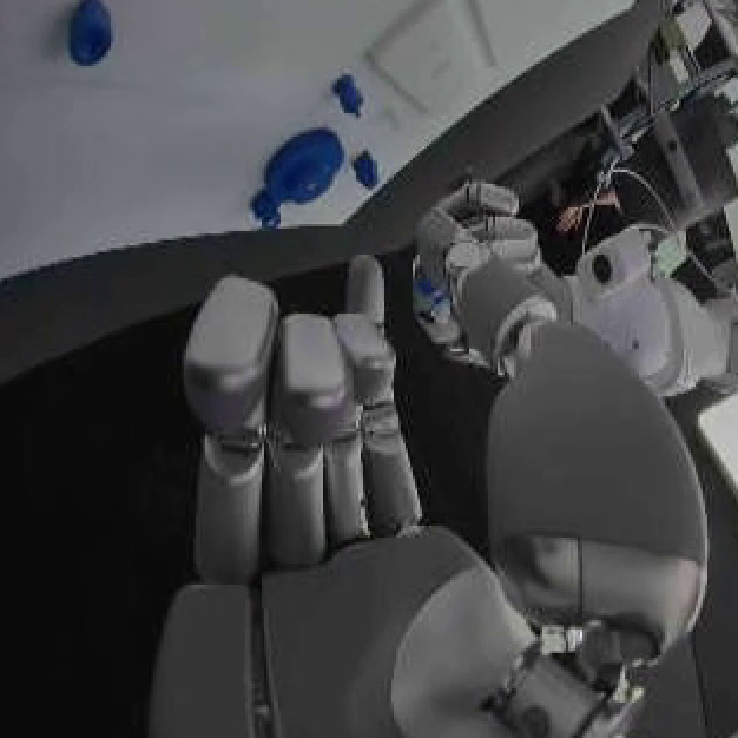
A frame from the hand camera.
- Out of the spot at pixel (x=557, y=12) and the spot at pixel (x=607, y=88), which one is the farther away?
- The spot at pixel (x=607, y=88)
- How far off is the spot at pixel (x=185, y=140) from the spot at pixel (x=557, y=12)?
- ~10.6 inches
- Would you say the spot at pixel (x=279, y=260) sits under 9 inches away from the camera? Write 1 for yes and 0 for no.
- 0
